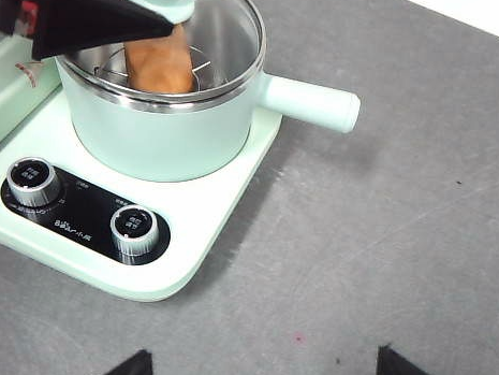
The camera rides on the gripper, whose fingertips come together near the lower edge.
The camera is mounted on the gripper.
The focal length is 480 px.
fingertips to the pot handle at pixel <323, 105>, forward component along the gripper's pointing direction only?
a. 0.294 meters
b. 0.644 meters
a.
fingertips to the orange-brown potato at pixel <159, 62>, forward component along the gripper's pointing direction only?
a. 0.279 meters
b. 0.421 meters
a.
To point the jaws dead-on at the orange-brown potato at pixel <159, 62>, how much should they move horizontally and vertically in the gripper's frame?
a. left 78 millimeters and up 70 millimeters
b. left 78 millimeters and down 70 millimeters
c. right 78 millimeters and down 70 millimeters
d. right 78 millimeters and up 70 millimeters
a.
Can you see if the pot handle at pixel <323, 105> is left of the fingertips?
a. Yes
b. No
b.
